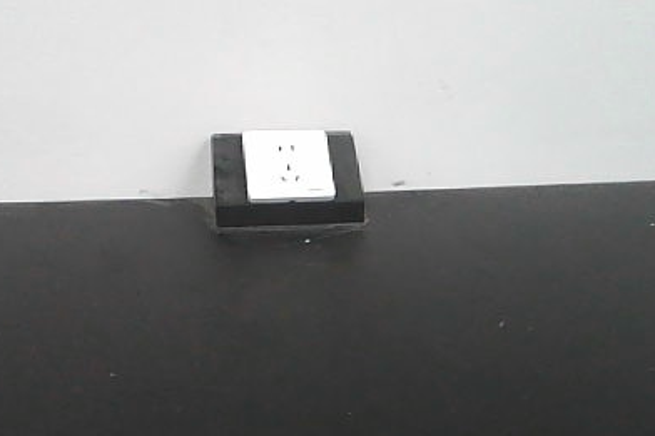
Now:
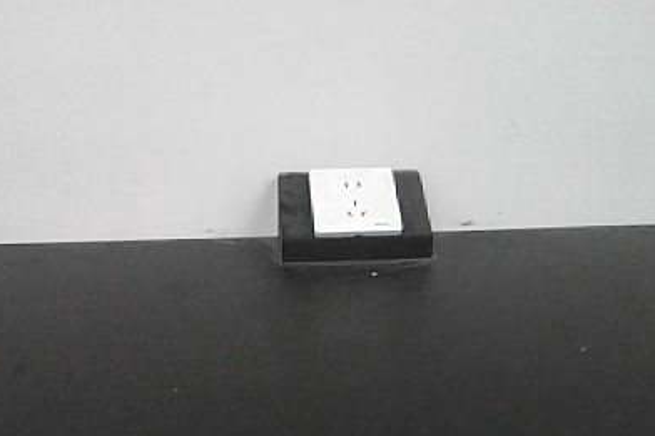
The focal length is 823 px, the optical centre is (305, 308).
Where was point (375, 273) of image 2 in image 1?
[308, 239]
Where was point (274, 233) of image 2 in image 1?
[208, 194]
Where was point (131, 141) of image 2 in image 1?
[58, 99]
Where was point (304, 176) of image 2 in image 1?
[238, 138]
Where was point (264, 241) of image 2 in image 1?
[198, 201]
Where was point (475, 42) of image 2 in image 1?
[407, 3]
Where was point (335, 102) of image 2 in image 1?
[267, 62]
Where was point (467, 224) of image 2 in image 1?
[398, 184]
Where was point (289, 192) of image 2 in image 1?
[223, 155]
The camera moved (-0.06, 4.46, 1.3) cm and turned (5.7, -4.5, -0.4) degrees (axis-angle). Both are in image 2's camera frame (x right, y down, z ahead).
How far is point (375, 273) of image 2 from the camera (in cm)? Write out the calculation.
Same point in image 1: (308, 239)
Lens distortion: small
Without the rotation = (308, 239) rotated by (-5.7, 4.5, 0.4) degrees = (373, 321)
Shift in y = 321 - 273 = 48 px
Pixels from centre = 321 - 308 = 13 px
Depth = (focal length * move down - pixels from centre * move ahead) / shift = (823 * 4.46 - 13 * 1.3) / 48 = (3670.58 - 16.9) / 48 = 3653.68 / 48 = 76.1 cm
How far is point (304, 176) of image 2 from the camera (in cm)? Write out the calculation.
Same point in image 1: (238, 138)
Lens distortion: small
Without the rotation = (238, 138) rotated by (-5.7, 4.5, 0.4) degrees = (304, 222)
Shift in y = 222 - 176 = 46 px
Pixels from centre = 222 - 308 = -86 px
Depth = (focal length * move down - pixels from centre * move ahead) / shift = (823 * 4.46 - (-86) * 1.3) / 46 = (3670.58 - (-111.8)) / 46 = 3782.38 / 46 = 82.2 cm
